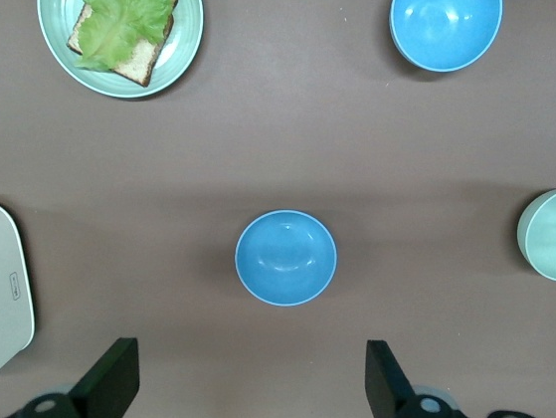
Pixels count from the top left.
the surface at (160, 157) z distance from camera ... 52.7 centimeters
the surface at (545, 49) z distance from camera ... 50.7 centimeters
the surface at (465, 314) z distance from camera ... 59.4 centimeters
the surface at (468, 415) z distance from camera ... 63.5 centimeters
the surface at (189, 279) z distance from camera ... 56.9 centimeters
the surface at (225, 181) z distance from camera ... 53.7 centimeters
